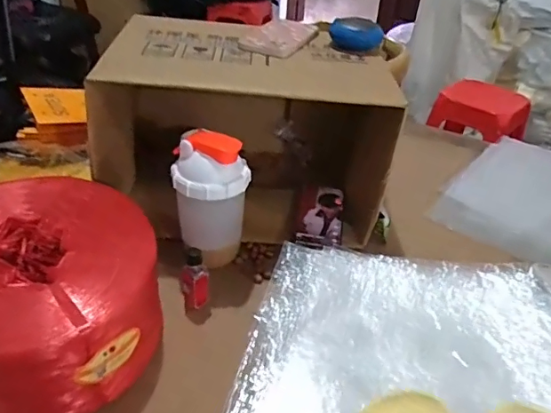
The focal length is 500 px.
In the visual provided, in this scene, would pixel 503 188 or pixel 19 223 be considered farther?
pixel 503 188

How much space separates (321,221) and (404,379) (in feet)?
1.042

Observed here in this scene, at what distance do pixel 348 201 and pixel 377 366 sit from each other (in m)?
0.326

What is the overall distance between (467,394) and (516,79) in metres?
2.495

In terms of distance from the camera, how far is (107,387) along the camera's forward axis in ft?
1.688

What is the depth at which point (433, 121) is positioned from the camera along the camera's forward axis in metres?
2.066

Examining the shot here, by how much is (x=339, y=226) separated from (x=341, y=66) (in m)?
0.243

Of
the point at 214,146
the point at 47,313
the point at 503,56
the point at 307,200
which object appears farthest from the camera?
the point at 503,56

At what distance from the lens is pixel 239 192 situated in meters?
0.643

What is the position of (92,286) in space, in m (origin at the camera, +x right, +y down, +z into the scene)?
(-0.186, 0.082, 0.510)

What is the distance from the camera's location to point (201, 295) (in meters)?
0.649

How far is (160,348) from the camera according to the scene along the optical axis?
0.584 metres

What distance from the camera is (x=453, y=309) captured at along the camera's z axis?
62.0 centimetres

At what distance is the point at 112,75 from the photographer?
2.165 ft

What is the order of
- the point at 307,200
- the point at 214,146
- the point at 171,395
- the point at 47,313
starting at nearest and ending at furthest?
the point at 47,313 → the point at 171,395 → the point at 214,146 → the point at 307,200

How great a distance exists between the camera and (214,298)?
0.661 m

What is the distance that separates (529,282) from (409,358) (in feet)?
0.756

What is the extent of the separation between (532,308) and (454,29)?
238.5 cm

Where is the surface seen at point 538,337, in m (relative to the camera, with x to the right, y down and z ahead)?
(0.318, 0.159, 0.582)

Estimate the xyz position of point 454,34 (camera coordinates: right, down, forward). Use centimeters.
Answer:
(95.9, -91.8, 268.4)

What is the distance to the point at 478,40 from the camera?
2.428 metres

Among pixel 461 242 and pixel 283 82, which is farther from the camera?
pixel 461 242

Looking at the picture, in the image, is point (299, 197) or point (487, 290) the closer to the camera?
point (487, 290)
